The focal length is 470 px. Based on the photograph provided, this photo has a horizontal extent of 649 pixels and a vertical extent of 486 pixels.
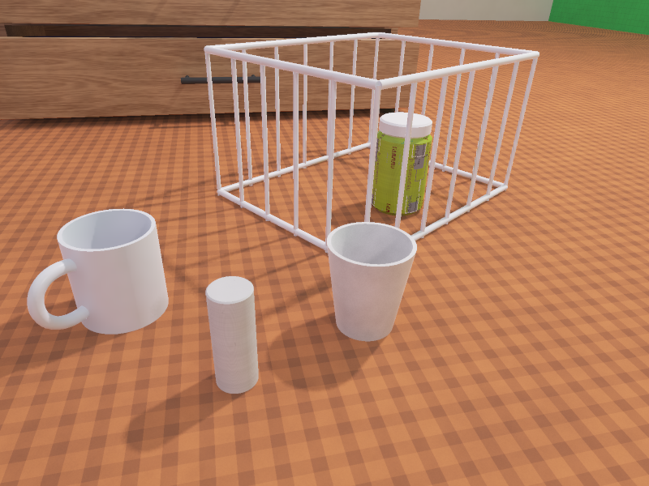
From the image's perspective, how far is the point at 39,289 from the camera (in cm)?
31.7

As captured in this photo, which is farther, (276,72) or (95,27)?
(95,27)

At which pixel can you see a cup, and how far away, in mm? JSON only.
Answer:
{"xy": [365, 283], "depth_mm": 331}

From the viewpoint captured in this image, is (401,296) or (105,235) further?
(105,235)

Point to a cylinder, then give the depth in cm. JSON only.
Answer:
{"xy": [233, 333], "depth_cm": 29.0}

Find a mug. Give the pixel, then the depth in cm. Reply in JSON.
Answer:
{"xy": [107, 274], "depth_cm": 33.9}

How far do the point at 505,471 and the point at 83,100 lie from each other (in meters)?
0.85

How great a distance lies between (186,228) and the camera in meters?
0.52

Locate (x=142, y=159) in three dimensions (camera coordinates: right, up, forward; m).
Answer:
(-0.275, 0.127, 0.707)

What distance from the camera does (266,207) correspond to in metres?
0.53

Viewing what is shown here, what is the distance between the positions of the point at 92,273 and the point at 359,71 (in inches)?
27.99

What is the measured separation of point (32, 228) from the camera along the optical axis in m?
0.51

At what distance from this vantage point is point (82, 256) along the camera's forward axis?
0.33 meters

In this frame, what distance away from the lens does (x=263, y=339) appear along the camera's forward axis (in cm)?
36.5

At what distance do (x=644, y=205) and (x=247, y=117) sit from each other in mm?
527

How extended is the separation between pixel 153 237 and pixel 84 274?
54mm

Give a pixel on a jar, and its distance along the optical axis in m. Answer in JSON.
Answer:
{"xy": [393, 163], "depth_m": 0.527}

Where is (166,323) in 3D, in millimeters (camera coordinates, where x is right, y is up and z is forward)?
(-127, -65, 378)

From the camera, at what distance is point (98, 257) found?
1.087 feet

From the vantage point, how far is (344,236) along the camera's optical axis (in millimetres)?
373

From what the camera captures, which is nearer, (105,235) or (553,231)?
(105,235)
